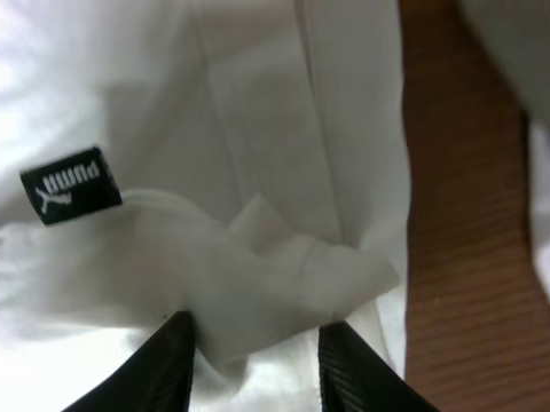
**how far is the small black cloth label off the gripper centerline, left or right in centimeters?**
5 cm left

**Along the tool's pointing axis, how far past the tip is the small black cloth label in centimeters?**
2 cm

